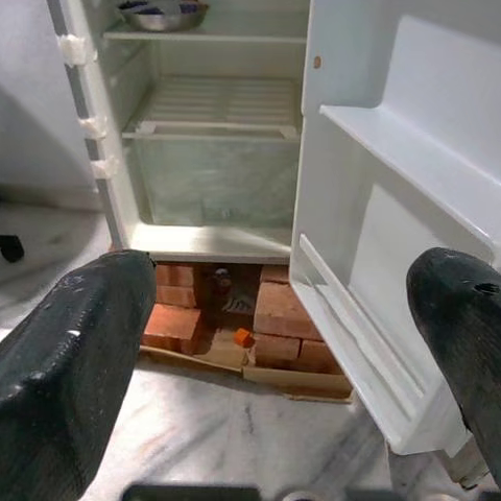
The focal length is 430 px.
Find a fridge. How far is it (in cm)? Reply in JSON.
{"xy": [332, 140], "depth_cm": 55.1}
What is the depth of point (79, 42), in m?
0.610
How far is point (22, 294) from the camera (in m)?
1.089
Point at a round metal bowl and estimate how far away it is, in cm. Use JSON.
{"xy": [163, 23], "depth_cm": 67.3}
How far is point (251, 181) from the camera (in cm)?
86.7
